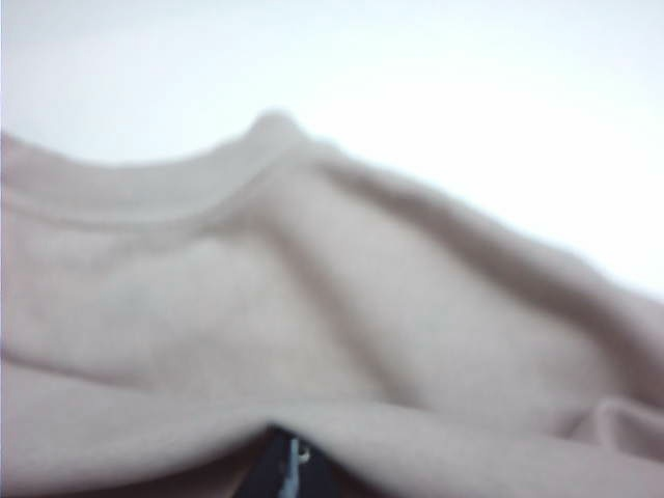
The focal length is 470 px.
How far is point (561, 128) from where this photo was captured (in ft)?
0.43

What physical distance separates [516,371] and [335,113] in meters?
0.10

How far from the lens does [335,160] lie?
155 mm

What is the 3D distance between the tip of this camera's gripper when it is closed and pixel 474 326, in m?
0.06

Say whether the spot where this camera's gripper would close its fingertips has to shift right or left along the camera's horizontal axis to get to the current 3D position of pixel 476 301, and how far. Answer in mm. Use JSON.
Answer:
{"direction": "right", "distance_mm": 47}

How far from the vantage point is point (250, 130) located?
0.568 ft

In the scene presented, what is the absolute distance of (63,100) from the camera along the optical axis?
21.9 cm

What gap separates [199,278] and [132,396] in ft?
0.14

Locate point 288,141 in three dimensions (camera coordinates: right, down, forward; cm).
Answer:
(-1.7, -3.7, 16.5)

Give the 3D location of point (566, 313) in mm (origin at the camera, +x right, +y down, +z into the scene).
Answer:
(58, 17, 120)

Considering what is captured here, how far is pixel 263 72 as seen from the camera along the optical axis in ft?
0.58

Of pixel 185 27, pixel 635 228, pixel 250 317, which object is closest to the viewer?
pixel 635 228

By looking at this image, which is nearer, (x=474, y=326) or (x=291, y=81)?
(x=474, y=326)

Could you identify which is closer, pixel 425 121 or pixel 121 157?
pixel 425 121

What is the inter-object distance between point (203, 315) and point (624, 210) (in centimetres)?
12.7

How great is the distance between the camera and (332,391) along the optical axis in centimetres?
13.5

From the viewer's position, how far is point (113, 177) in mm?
192

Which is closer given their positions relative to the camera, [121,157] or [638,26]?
[638,26]

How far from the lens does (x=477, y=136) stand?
138 mm

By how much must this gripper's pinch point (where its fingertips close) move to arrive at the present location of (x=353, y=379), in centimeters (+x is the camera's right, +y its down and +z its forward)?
(1.3, 0.0, 3.8)

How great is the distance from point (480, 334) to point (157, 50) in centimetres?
17.7

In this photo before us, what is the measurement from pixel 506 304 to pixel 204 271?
10.0 centimetres

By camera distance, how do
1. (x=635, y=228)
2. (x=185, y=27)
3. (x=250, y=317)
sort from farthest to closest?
1. (x=185, y=27)
2. (x=250, y=317)
3. (x=635, y=228)

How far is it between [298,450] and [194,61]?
16.4cm

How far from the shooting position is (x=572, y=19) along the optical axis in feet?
0.45

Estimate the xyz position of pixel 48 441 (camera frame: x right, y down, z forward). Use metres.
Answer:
(-0.091, 0.061, 0.148)
